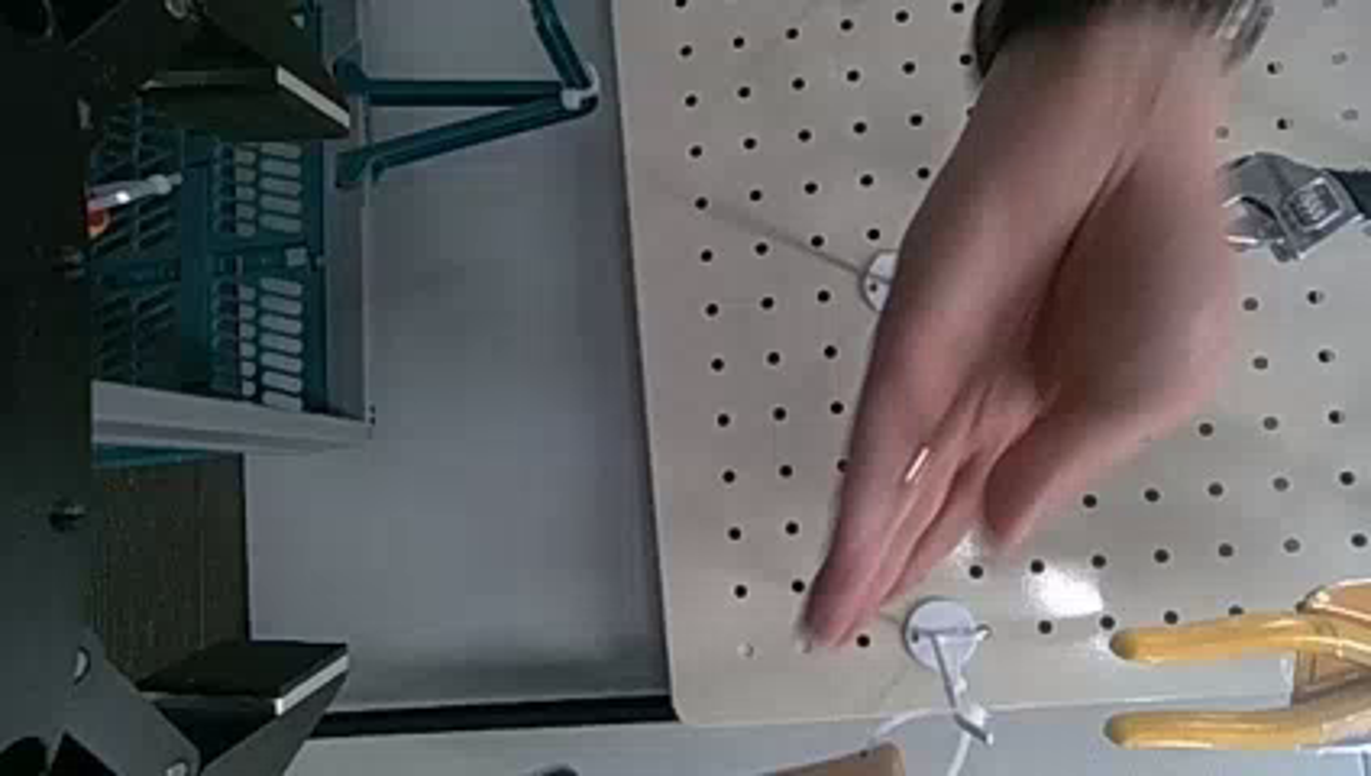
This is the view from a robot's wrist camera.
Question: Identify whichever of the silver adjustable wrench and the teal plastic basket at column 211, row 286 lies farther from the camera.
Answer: teal plastic basket

